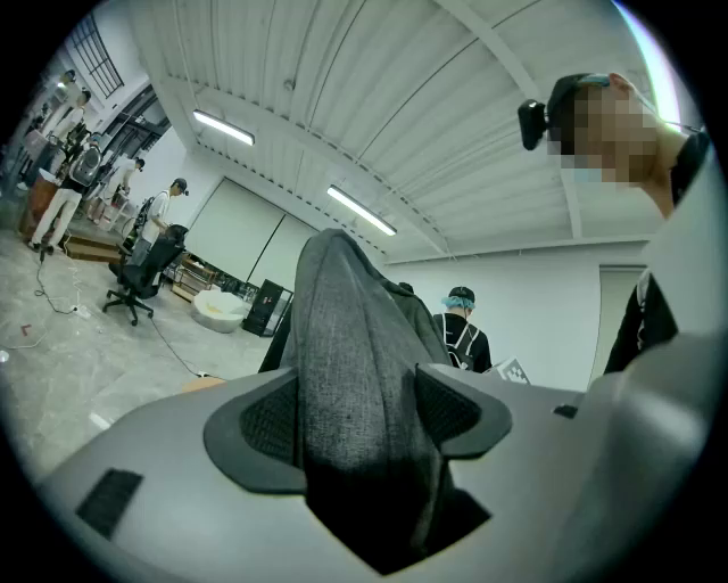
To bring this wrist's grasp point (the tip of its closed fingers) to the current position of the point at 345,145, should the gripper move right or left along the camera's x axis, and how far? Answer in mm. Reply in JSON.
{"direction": "left", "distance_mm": 201}

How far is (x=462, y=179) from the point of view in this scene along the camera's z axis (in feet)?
4.604

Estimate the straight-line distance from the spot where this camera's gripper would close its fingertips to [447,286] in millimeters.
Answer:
2748

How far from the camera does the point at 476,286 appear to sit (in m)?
2.138

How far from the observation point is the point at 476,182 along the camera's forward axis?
1.350 m

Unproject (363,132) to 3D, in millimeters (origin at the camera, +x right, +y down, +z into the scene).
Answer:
(8, -1535, 1357)

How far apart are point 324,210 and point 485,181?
111.34 inches

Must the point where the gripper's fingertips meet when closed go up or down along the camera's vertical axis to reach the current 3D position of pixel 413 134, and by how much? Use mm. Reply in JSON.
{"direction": "up", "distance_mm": 1411}

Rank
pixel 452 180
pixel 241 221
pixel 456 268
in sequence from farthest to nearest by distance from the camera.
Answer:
pixel 241 221 > pixel 456 268 > pixel 452 180

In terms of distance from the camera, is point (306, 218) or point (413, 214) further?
point (306, 218)

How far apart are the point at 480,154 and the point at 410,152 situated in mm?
656

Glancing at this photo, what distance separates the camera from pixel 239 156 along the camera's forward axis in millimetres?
2310

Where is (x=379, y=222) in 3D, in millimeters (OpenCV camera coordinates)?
(226, -877, 2228)

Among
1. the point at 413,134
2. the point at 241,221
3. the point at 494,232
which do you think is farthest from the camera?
the point at 241,221

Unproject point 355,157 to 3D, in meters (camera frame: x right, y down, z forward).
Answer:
(-0.083, -1.501, 1.705)

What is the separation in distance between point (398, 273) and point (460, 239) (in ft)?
4.999

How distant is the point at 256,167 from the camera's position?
8.406ft

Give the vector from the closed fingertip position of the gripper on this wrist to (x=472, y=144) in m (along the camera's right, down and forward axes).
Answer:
(0.901, -1.240, 0.911)

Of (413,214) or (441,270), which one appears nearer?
(413,214)

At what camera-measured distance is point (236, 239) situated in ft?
9.450

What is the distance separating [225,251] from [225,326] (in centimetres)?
165.3

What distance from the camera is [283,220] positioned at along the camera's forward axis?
3.285 meters

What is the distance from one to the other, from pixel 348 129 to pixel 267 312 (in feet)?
9.693

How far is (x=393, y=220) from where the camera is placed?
2665 mm

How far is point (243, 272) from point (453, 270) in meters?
3.826

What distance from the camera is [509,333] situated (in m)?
1.594

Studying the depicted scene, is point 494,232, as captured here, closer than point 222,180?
Yes
